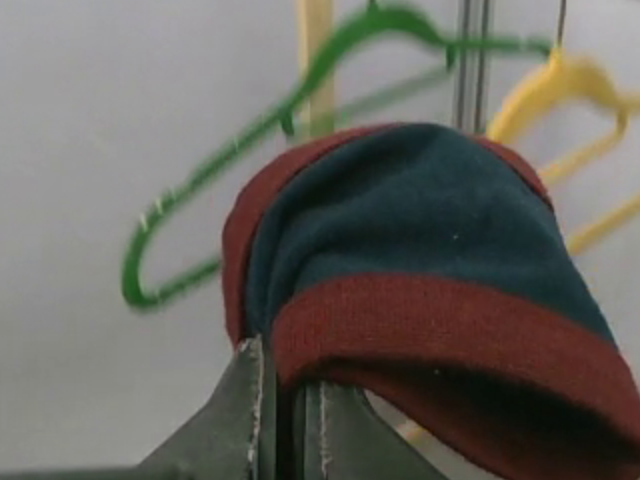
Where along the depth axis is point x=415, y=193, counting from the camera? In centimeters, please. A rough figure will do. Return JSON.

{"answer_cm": 14}

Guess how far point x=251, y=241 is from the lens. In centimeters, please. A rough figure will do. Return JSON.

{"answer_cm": 14}

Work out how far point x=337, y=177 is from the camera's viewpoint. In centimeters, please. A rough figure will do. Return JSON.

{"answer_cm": 15}

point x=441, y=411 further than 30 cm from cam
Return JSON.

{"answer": false}

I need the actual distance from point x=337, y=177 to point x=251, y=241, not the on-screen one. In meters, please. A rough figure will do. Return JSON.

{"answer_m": 0.02}

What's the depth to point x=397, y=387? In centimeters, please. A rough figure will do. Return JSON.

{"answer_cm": 12}

